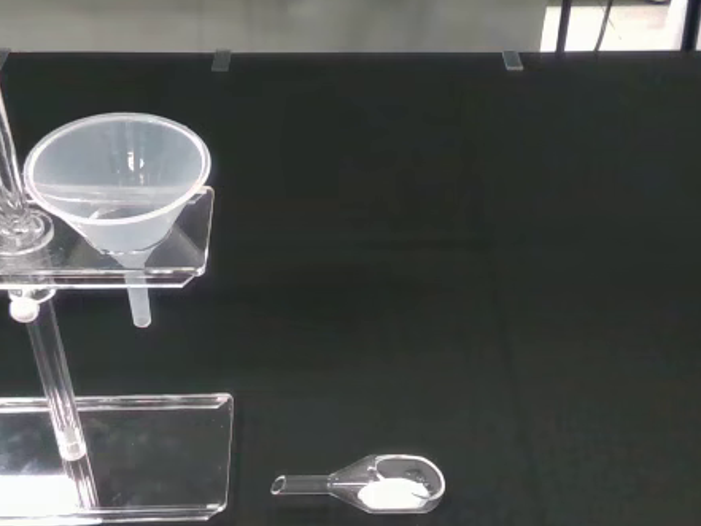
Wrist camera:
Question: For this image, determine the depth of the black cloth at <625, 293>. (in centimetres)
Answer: 75.8 cm or so.

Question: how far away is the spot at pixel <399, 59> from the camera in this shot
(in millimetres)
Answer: 1046 mm, roughly.

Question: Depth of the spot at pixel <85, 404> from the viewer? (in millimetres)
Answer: Depth: 656 mm.

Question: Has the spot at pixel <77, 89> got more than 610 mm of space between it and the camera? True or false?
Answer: true

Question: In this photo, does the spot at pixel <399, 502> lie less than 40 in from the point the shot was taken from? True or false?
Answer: true

